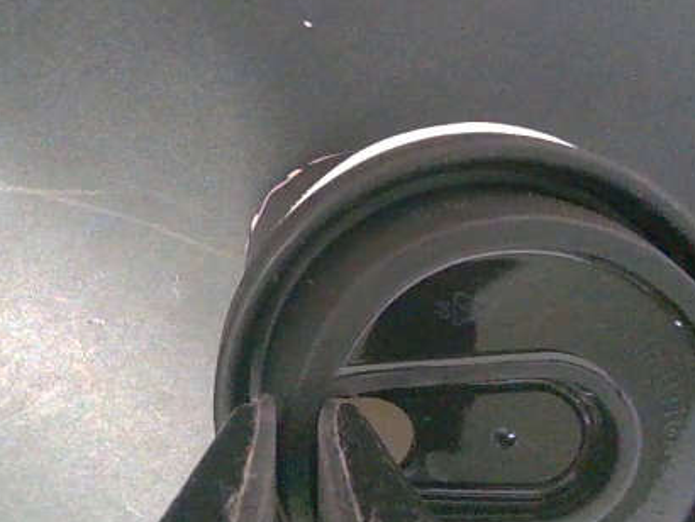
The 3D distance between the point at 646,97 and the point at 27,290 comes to 8.7 inches.
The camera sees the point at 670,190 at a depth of 9.9 inches.
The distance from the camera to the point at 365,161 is 4.2 inches.
